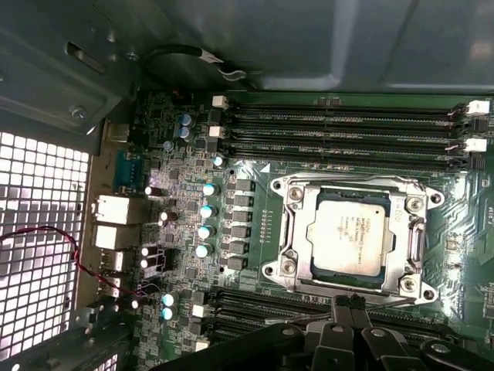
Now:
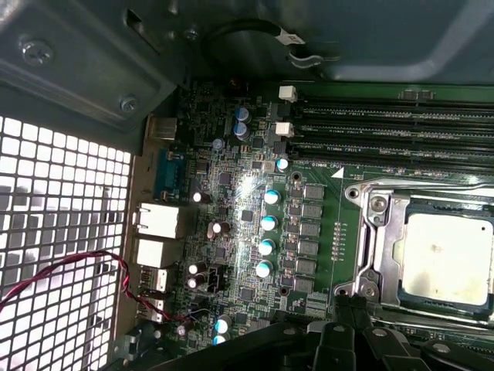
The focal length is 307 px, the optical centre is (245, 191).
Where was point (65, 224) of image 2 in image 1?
[26, 209]
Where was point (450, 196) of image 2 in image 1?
[353, 186]
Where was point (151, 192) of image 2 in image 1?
[110, 187]
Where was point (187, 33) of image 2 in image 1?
[128, 55]
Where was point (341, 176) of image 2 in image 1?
[268, 171]
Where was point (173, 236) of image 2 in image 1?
[124, 222]
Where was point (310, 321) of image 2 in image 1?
[242, 294]
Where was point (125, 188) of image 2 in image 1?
[84, 182]
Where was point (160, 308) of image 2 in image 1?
[117, 285]
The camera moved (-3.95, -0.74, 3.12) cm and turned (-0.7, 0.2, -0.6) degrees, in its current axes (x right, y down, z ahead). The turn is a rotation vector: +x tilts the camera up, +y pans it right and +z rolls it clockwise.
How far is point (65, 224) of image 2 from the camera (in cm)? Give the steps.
In image 1: (26, 209)
Lens distortion: small
With the camera's turn undone = (26, 209) rotated by (0.7, -0.2, 0.6) degrees = (24, 203)
Disparity in x = 24 - 65 = -41 px
Pixels from centre = 24 - 245 = -221 px
Depth = (focal length · move right - pixels from centre · move ahead) / disparity = (307 · (-3.95) - (-221) · 3.12) / (-41) = (-1212.65 - (-689.52)) / (-41) = -523.13 / (-41) = 12.8 cm
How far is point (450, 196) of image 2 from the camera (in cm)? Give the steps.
In image 1: (353, 186)
Lens distortion: small
With the camera's turn undone = (353, 186) rotated by (0.7, -0.2, 0.6) degrees = (352, 183)
Disparity in x = 352 - 450 = -98 px
Pixels from centre = 352 - 245 = 107 px
Depth = (focal length · move right - pixels from centre · move ahead) / disparity = (307 · (-3.95) - 107 · 3.12) / (-98) = (-1212.65 - 333.84) / (-98) = -1546.49 / (-98) = 15.8 cm
